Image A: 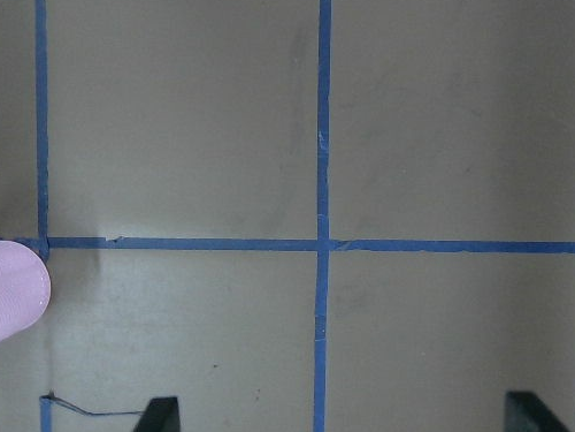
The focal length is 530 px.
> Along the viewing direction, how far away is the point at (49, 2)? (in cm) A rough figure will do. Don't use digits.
forty-six centimetres
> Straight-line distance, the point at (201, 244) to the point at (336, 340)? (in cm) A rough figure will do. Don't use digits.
fifteen centimetres
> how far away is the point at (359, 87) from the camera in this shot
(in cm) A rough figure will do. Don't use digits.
forty-six centimetres
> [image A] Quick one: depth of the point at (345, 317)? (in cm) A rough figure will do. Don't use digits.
forty-seven centimetres
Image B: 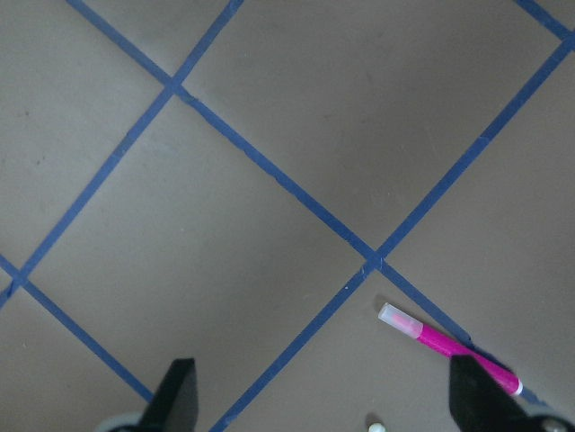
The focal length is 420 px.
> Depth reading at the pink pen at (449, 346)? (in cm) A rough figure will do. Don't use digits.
thirty-six centimetres
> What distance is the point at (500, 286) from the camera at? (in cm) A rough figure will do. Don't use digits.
thirty-six centimetres
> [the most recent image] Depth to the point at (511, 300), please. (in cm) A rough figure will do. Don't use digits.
thirty-six centimetres
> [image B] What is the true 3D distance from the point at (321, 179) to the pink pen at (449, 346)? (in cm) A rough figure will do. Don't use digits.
eighteen centimetres
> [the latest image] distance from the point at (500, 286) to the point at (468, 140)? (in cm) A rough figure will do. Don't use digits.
thirteen centimetres
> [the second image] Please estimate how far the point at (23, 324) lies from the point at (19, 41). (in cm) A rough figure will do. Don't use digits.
twenty-seven centimetres
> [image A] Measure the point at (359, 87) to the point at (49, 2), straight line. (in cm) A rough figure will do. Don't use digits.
twenty-eight centimetres
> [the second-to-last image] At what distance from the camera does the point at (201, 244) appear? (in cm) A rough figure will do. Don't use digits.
forty-seven centimetres
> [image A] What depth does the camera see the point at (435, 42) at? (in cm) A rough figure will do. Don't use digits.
forty-five centimetres
